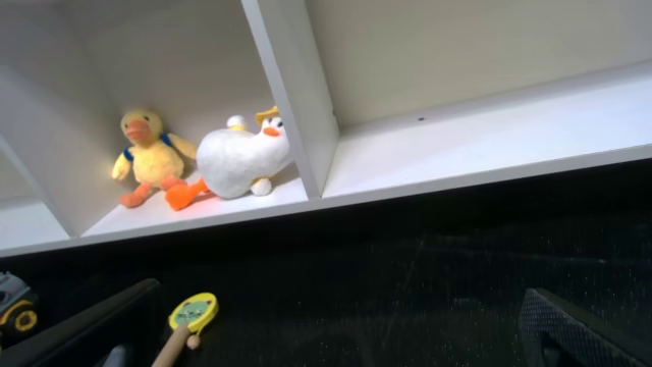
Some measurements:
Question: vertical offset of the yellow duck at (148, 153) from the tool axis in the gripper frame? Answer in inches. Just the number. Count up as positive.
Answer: -3.9

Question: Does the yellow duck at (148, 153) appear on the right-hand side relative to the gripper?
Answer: No.

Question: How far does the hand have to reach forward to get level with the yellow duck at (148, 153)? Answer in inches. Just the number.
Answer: 13.3

